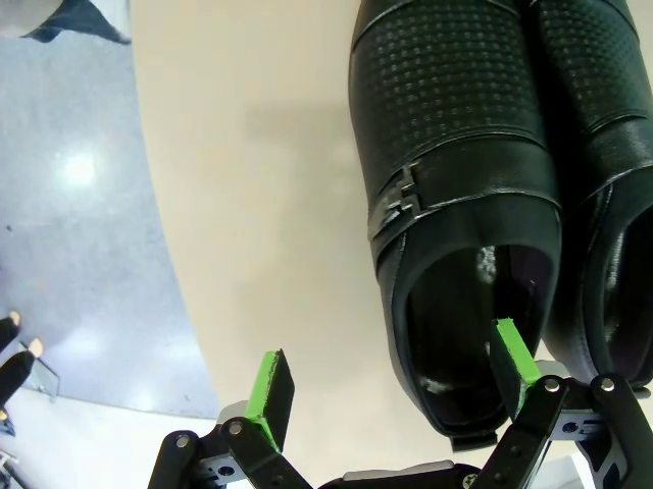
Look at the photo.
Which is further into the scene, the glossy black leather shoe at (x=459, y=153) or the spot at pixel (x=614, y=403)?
glossy black leather shoe at (x=459, y=153)
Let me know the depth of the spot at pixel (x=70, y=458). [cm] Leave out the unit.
200.6
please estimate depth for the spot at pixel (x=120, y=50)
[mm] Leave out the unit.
998
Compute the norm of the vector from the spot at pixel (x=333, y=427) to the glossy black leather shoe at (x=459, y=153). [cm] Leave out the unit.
24.2
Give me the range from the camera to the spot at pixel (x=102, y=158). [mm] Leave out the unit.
1149
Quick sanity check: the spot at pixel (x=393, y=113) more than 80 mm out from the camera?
Yes.
